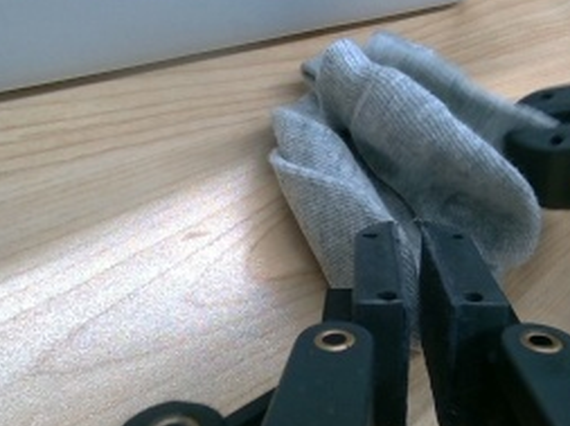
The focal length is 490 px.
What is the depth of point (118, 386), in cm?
9.3
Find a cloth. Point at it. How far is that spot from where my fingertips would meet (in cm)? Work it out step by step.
Where the fingertips would meet: at (402, 269), depth: about 11.4 cm
Cloth: at (390, 134), depth: about 10.2 cm
Ahead = object depth - fingertip depth = 10.2 - 11.4 = -1.2 cm
Right of the fingertips: about -0.3 cm
Down from the fingertips: about -2.9 cm
Straight-line distance = sqrt(ahead^2 + right^2 + down^2) = sqrt((-1.2)^2 + (-0.3)^2 + (-2.9)^2) = 3.2 cm
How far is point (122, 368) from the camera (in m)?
0.095
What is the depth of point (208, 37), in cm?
14.7
